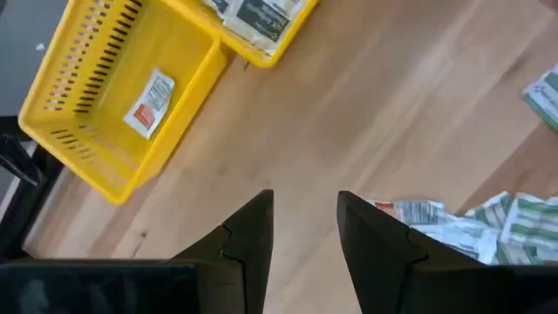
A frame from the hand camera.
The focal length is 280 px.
(1) How far into the scene is the single packet located at (148, 103), counting from the camera? (Unit: cm) Roughly is fine. Use a full sentence.
Solution: In this image, the depth of the single packet located at (148, 103) is roughly 26 centimetres.
(2) Estimate the camera's range to the spot at pixel (361, 122). (Unit: cm) Roughly is fine. Use a full sentence.
Solution: The spot at pixel (361, 122) lies at roughly 23 centimetres from the camera.
(3) Are the camera and the spot at pixel (339, 145) less than 11 centimetres apart?
Solution: No
(4) What depth does the camera see the spot at pixel (214, 153) at? (Unit: cm) Roughly is fine. Use a full sentence.
Solution: The distance between the lens and the spot at pixel (214, 153) is 26 centimetres.
(5) Which one's further back, the spot at pixel (132, 119) or the spot at pixel (42, 85)? Use a full sentence.
Solution: Measured from the camera, the farther of the spot at pixel (132, 119) and the spot at pixel (42, 85) is the spot at pixel (132, 119).
